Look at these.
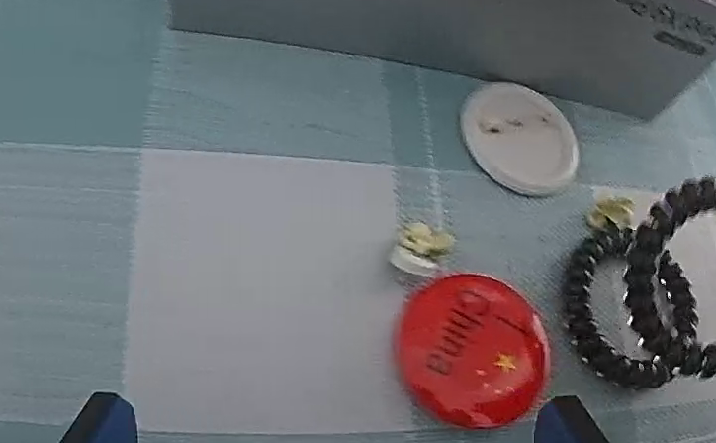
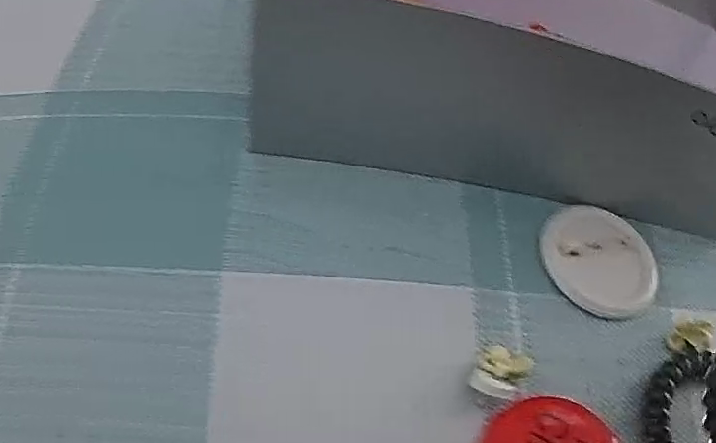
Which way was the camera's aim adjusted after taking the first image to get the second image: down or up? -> up
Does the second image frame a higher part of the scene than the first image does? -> yes
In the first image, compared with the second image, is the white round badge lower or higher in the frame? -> higher
